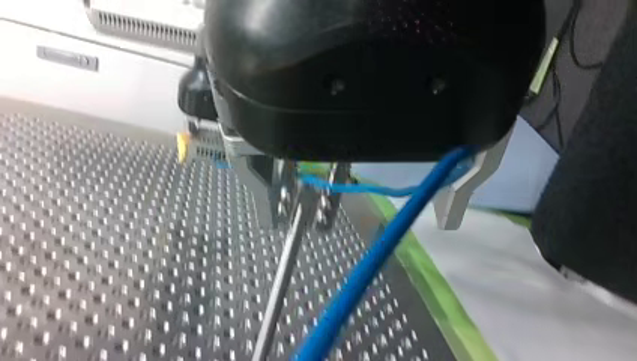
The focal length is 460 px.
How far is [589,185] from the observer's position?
2.155ft

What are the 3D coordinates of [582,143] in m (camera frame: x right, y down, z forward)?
(0.384, -0.076, 0.682)

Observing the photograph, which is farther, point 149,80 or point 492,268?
point 149,80

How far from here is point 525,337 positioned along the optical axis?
405 mm

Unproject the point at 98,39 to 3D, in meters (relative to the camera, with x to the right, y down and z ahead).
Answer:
(-0.478, -0.328, 0.973)

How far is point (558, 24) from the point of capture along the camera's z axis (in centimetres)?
105.4

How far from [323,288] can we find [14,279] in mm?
213

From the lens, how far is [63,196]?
15.31 inches

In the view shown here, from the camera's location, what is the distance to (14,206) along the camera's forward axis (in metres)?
0.35

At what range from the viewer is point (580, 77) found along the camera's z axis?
1005mm

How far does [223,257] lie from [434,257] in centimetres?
24.7

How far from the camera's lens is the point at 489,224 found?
2.313ft

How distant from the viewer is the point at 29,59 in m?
0.94

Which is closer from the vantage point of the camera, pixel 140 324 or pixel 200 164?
pixel 140 324

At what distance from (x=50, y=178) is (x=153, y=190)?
8.8cm

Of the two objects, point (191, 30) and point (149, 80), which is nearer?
point (191, 30)

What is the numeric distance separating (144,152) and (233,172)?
10.5 cm

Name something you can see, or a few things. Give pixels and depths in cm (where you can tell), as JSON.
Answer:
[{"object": "thin metal post", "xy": [281, 286], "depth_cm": 22.2}, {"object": "blue cable", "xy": [376, 251]}]
